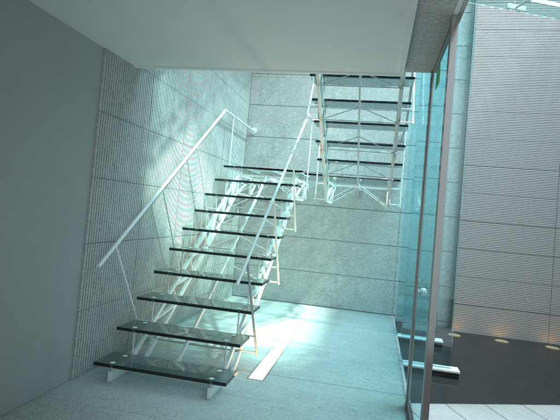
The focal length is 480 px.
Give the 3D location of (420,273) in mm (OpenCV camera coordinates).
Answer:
(788, 452, 2721)

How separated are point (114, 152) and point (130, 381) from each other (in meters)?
1.43

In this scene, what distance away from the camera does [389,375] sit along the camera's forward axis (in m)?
3.48

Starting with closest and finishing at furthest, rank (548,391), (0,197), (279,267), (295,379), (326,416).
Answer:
(0,197), (326,416), (295,379), (548,391), (279,267)

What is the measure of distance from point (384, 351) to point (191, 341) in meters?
1.62

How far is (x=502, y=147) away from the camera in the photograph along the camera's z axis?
539 centimetres

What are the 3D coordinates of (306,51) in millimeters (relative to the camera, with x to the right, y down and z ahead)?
(147, -788, 2688)

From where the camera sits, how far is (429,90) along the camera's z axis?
3145 mm

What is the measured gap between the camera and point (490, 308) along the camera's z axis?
5326mm

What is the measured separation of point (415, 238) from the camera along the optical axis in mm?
3283

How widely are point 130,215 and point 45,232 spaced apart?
0.89 meters

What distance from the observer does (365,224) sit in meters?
5.81

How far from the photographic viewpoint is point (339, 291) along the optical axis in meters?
5.82

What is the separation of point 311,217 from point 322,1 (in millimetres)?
4048

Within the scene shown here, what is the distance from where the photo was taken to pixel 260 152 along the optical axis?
20.0ft

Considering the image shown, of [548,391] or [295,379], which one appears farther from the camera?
[548,391]

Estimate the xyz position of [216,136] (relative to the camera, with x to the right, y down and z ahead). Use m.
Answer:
(-0.66, -0.59, 5.05)

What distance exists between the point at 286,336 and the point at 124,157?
2.15m

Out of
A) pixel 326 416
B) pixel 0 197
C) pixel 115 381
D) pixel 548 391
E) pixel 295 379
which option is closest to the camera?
pixel 0 197

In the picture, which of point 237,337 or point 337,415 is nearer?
point 337,415

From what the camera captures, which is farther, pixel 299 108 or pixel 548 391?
pixel 299 108

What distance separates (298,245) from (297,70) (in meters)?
3.21

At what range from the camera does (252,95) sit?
243 inches
